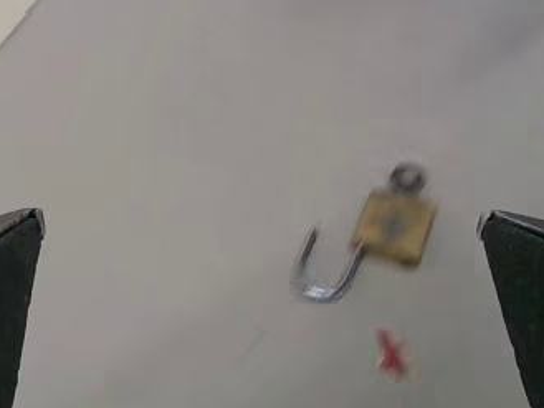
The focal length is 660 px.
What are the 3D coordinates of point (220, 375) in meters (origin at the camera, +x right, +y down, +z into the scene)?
(-0.016, 0.054, 0.206)

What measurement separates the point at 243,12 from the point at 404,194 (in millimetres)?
122

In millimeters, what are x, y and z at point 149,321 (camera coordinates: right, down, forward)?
(-41, 39, 217)

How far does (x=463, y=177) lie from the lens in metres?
0.239

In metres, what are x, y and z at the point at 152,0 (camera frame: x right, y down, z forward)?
(-0.058, -0.099, 0.313)

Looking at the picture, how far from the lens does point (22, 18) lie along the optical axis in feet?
1.043

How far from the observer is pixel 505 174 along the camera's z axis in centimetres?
23.9

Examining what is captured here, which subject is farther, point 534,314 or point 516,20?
point 516,20

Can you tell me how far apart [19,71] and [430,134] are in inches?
7.35

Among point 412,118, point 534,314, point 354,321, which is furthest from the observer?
point 412,118

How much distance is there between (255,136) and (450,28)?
0.097 metres

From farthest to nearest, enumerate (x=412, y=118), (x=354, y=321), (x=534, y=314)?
(x=412, y=118) → (x=354, y=321) → (x=534, y=314)

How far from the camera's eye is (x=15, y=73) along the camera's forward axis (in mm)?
296

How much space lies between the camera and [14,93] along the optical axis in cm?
28.9

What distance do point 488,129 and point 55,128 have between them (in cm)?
17.4

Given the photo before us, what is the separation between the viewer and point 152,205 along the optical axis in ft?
0.802

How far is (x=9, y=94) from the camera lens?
11.38 inches

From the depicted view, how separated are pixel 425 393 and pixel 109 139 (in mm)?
156

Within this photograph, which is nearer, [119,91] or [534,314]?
[534,314]

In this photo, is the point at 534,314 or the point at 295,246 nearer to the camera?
the point at 534,314

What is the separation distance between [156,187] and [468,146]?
117 mm

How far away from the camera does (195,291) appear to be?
0.730 feet

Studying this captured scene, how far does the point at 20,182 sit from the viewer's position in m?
0.259
